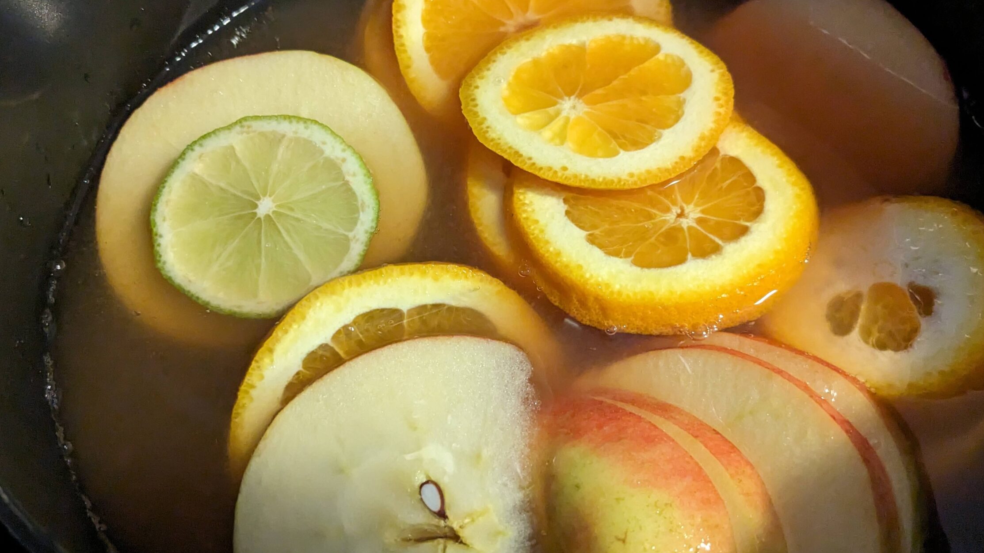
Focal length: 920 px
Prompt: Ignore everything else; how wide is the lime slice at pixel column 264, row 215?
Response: approx. 5.1 cm

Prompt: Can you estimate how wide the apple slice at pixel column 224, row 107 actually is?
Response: approx. 7.9 cm

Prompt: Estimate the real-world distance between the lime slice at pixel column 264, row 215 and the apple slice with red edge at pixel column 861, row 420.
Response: approx. 13.3 cm

